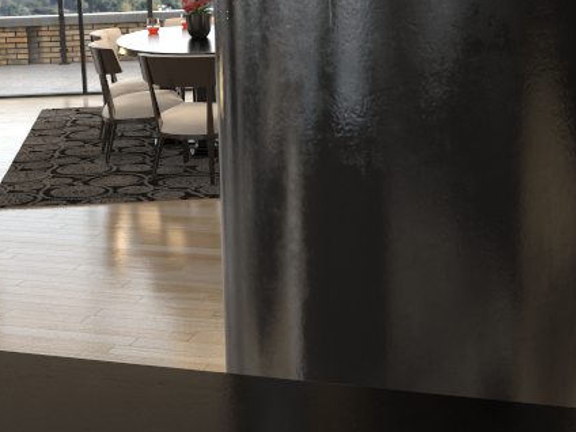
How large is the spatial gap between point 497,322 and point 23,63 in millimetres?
9443

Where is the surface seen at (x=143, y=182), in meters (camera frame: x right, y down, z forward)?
(-0.90, -0.21, 7.42)

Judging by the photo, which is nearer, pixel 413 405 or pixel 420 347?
pixel 413 405

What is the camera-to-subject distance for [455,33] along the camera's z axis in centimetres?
228

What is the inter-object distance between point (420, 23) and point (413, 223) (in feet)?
1.25

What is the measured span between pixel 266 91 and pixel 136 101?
5.75 m

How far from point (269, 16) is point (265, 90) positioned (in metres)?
0.14

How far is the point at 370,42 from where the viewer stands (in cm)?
225

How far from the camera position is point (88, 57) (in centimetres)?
1133

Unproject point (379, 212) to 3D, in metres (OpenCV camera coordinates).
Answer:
(0.17, -0.01, 2.33)

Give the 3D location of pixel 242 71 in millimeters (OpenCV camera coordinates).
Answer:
(-89, -281, 2336)

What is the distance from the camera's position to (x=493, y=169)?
2.39 m

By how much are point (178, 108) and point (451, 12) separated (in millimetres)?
5393

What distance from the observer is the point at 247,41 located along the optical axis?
231cm

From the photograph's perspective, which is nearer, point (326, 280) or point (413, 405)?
point (413, 405)

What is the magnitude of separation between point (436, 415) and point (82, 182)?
6.35 meters

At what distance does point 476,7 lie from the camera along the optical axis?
229 cm

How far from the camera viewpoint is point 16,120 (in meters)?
10.0

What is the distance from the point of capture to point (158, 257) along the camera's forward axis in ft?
19.1

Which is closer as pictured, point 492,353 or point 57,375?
point 57,375

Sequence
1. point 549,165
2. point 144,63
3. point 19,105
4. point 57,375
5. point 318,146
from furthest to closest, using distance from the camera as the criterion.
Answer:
point 19,105, point 144,63, point 549,165, point 318,146, point 57,375

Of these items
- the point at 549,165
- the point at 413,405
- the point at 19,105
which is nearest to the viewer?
the point at 413,405

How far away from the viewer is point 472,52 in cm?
231
